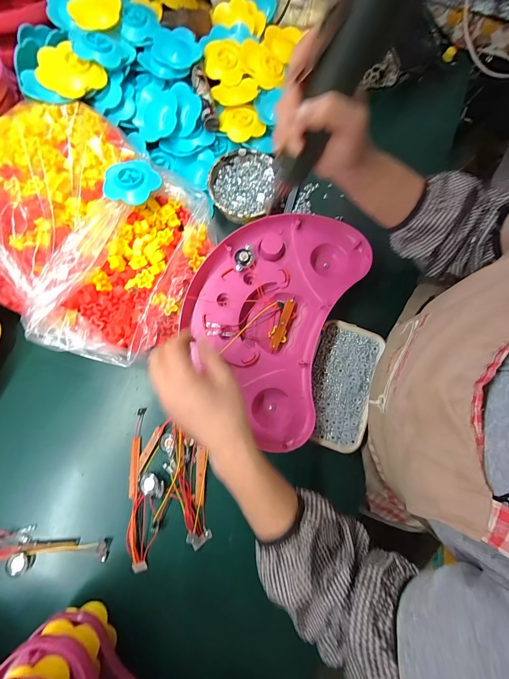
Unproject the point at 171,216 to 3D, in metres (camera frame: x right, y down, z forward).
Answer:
(-0.130, -0.193, 0.459)

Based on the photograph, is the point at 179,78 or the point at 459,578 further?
the point at 179,78

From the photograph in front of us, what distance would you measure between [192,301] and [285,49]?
18.85 inches

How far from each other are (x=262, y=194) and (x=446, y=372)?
1.216 feet

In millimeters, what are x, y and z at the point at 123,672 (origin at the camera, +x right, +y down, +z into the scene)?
(-150, 383, 337)

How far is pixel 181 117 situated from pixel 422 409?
1.803ft

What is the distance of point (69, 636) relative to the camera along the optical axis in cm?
31.5

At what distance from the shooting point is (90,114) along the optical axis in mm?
442

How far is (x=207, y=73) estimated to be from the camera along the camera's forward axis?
0.51m

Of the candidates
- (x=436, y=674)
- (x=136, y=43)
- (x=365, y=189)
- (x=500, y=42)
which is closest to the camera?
(x=436, y=674)

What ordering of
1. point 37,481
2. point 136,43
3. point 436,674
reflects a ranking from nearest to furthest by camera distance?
point 436,674 < point 37,481 < point 136,43

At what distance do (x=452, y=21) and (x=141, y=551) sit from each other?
101.6 cm

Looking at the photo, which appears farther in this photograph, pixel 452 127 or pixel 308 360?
pixel 452 127

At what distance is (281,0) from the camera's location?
21.29 inches

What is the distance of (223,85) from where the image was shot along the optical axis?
0.51 meters

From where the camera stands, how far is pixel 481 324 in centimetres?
23.6

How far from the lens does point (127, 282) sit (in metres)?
0.43

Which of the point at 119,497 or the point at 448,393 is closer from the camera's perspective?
the point at 448,393

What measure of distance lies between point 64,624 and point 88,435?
0.21m

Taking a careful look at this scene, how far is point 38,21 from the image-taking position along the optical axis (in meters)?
0.47

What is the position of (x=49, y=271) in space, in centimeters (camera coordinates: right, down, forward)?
(-27.1, -8.9, 38.7)

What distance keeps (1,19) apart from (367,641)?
900 mm

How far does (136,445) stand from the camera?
42.2cm
